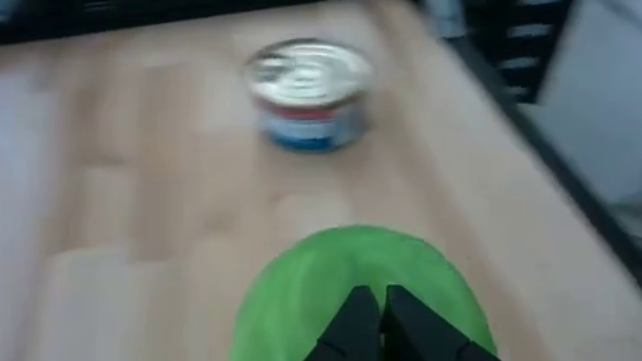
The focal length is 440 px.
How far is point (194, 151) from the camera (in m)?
0.32
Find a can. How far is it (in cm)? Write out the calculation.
Location: (308, 74)
Edges: (253, 95), (364, 95)
Span in pixels = 364 - 253 = 111 px
Actual span ≈ 7.3 cm
Distance from the camera = focal length · actual span / span in pixels = 440 · 7.3 / 111 = 28.9 cm
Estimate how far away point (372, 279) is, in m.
0.12
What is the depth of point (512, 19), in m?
0.53
